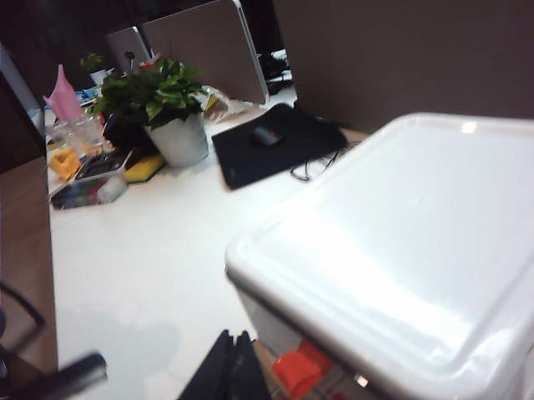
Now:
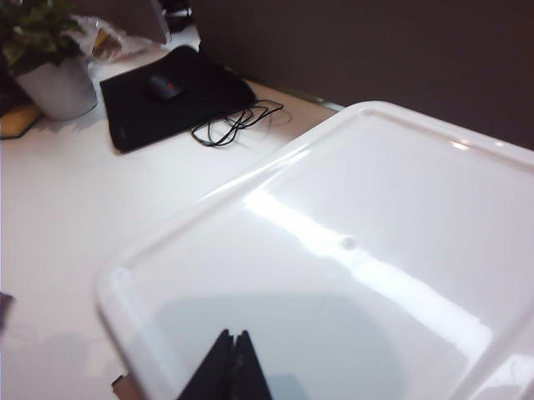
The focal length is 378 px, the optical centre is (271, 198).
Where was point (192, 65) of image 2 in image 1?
[290, 117]
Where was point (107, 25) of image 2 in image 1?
[217, 91]
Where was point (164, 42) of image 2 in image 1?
[263, 102]
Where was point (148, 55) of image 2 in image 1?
[248, 114]
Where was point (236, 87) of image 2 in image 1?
[329, 133]
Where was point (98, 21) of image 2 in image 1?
[209, 88]
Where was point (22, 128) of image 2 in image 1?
[149, 175]
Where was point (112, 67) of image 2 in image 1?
[219, 125]
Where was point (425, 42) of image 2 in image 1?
[514, 75]
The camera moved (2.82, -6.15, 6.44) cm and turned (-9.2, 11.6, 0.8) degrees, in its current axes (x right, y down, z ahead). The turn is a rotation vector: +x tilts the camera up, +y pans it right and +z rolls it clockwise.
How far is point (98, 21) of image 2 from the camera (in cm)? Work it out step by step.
Same point in image 1: (209, 88)
Lens distortion: small
With the camera's turn undone = (209, 88) rotated by (9.2, -11.6, -0.8) degrees = (117, 11)
Parallax in x = 117 − 98 = 19 px
Pixels from centre = 117 − 271 = -154 px
Depth = (focal length × move right − pixels from centre × move ahead) ÷ parallax = (378 × 2.82 − (-154) × 6.44) ÷ 19 = (1065.96 − (-991.76)) ÷ 19 = 2057.72 ÷ 19 = 108.3 cm
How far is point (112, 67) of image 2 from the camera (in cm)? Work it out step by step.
Same point in image 1: (219, 125)
Lens distortion: small
With the camera's turn undone = (219, 125) rotated by (9.2, -11.6, -0.8) degrees = (131, 55)
Parallax in x = 131 − 112 = 19 px
Pixels from centre = 131 − 271 = -140 px
Depth = (focal length × move right − pixels from centre × move ahead) ÷ parallax = (378 × 2.82 − (-140) × 6.44) ÷ 19 = (1065.96 − (-901.6)) ÷ 19 = 1967.56 ÷ 19 = 103.6 cm
